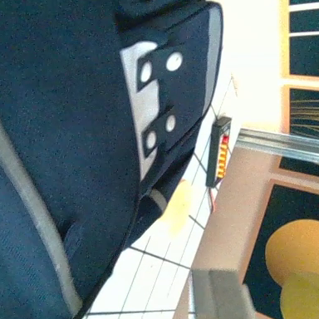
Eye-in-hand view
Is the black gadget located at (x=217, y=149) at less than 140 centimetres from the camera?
yes
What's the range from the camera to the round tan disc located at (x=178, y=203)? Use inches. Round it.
Looks like 20 inches.
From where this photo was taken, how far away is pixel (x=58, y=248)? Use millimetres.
Looks like 162 millimetres.
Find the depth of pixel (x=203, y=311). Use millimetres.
It's 141 millimetres away.
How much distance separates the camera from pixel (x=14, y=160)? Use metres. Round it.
It's roughly 0.14 metres from the lens.
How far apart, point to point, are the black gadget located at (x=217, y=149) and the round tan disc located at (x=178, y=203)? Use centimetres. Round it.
Somewhere around 22 centimetres.
